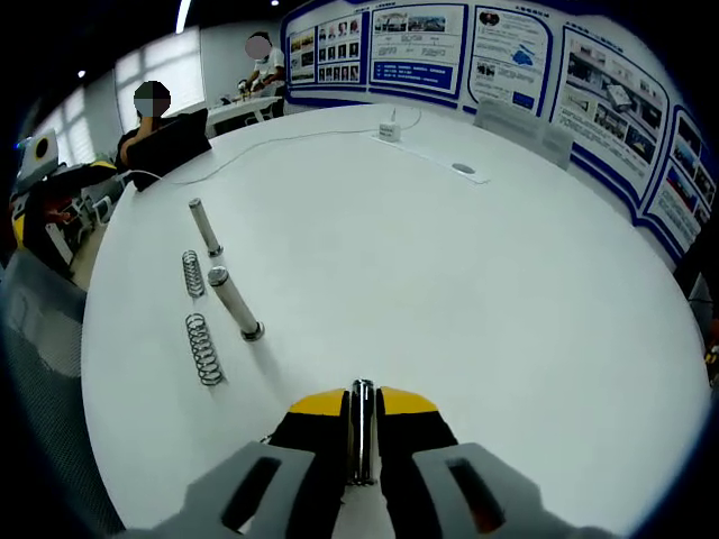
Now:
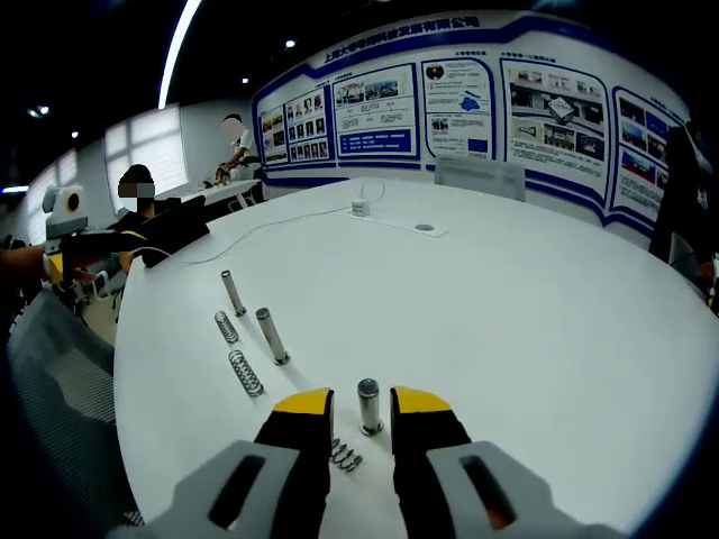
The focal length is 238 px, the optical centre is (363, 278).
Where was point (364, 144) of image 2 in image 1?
[400, 73]
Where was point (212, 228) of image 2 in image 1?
[215, 144]
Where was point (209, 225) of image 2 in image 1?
[212, 141]
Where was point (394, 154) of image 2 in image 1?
[431, 88]
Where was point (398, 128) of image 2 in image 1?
[439, 64]
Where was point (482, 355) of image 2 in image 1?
[522, 370]
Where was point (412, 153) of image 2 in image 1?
[451, 91]
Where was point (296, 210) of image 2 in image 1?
[312, 127]
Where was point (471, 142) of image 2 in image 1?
[516, 95]
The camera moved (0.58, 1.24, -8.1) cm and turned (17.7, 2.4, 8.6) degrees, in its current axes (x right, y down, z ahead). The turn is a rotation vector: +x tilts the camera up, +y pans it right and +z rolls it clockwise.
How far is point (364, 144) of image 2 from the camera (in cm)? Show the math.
Same point in image 1: (400, 73)
Lens distortion: too large to triangulate
Depth by eye: about 239.3 cm
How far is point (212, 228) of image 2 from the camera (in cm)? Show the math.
Same point in image 1: (215, 144)
Lens distortion: too large to triangulate
Depth by eye: about 63.2 cm
